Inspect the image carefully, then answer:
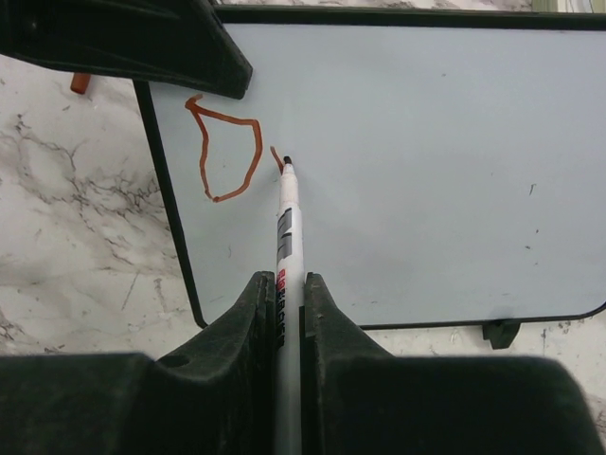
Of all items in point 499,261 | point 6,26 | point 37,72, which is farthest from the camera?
point 37,72

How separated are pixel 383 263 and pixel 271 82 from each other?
0.128 m

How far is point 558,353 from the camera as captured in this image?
1.077ft

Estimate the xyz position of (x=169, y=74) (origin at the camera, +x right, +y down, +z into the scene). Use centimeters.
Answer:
(-5.2, -5.9, 15.8)

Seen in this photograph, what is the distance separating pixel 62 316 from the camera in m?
0.304

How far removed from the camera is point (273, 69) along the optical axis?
0.562 feet

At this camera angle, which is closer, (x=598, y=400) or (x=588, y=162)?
(x=588, y=162)

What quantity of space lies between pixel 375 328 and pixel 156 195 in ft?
0.649

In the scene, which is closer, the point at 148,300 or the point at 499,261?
the point at 499,261

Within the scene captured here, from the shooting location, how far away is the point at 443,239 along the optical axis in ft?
0.783

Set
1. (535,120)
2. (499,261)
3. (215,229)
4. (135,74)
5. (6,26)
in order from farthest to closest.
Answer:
(499,261) > (215,229) > (535,120) > (135,74) > (6,26)

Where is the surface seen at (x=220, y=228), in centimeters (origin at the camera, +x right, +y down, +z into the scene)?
(-4.6, 0.1, 22.9)

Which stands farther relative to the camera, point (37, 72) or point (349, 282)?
point (37, 72)

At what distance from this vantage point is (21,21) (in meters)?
0.131

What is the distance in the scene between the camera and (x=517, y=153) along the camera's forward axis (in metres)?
0.204

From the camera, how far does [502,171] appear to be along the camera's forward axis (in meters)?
0.210

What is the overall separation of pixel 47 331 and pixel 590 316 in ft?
1.334

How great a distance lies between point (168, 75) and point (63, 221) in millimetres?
213

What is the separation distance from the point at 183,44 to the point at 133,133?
0.204 meters

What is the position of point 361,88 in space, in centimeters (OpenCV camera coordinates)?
(2.5, -6.1, 17.9)

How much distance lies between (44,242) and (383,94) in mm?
276

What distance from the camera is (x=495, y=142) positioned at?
0.654 feet

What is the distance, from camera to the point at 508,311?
0.290m
